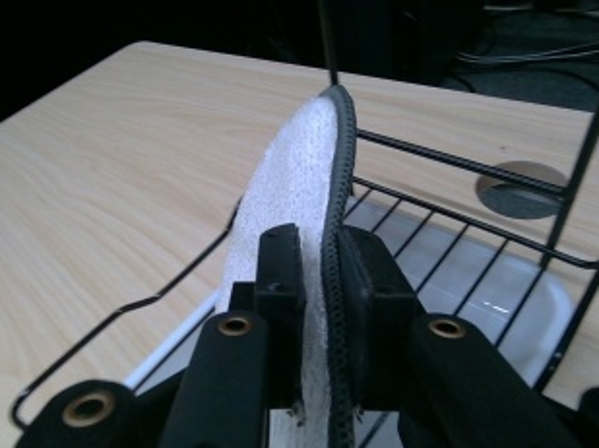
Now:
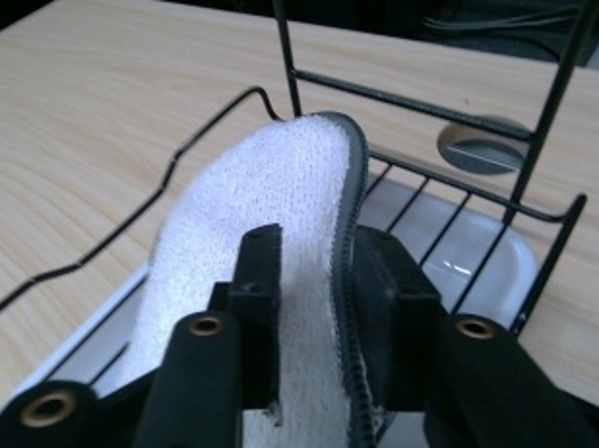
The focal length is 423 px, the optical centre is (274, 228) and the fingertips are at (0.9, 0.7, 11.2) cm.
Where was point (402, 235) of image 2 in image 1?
[443, 276]
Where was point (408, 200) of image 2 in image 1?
[449, 244]
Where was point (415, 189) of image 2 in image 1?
[456, 233]
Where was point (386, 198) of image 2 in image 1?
[429, 242]
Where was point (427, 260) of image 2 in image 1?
[468, 300]
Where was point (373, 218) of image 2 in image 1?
[416, 258]
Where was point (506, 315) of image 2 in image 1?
[544, 353]
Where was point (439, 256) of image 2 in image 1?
[478, 297]
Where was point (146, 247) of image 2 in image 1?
[209, 283]
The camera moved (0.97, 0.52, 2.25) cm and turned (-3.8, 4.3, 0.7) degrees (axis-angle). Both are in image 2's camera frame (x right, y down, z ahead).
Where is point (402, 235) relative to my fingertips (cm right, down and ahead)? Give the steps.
Same point in image 1: (443, 276)
Lens distortion: small
Corrected for the turn = (443, 276) rotated by (3.8, -4.3, -0.7) degrees = (407, 245)
Shift in y = 245 - 235 = 10 px
Pixels from centre = 245 - 228 = 17 px
Depth = (focal length × move down - pixels from centre × move ahead) / shift = (423 × 0.52 - 17 × 2.25) / 10 = (219.96 - 38.25) / 10 = 181.71 / 10 = 18.2 cm
Right of the camera = (x - centre x) × depth / focal length = (402 - 274) × 18.2 / 423 = 5.5 cm
Down from the camera = (y - centre y) × depth / focal length = (235 - 228) × 18.2 / 423 = 0.3 cm
Offset = (right, down, depth) - fingertips = (5.5, 0.3, 18.2) - (0.9, 0.7, 11.2) = (4.6, -0.4, 7.0) cm
Would the fingertips close on that exact spot? no
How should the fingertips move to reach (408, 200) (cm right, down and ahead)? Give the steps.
Same point in image 1: (449, 244)
Lens distortion: small
Corrected for the turn = (449, 244) rotated by (3.8, -4.3, -0.7) degrees = (413, 214)
Shift in y = 214 - 200 = 14 px
Pixels from centre = 214 - 228 = -14 px
Depth = (focal length × move down - pixels from centre × move ahead) / shift = (423 × 0.52 - (-14) × 2.25) / 14 = (219.96 - (-31.5)) / 14 = 251.46 / 14 = 18.0 cm
Right of the camera = (x - centre x) × depth / focal length = (408 - 274) × 18.0 / 423 = 5.7 cm
Down from the camera = (y - centre y) × depth / focal length = (200 - 228) × 18.0 / 423 = -1.2 cm
Offset = (right, down, depth) - fingertips = (5.7, -1.2, 18.0) - (0.9, 0.7, 11.2) = (4.8, -1.9, 6.8) cm
Would the fingertips close on that exact spot? no
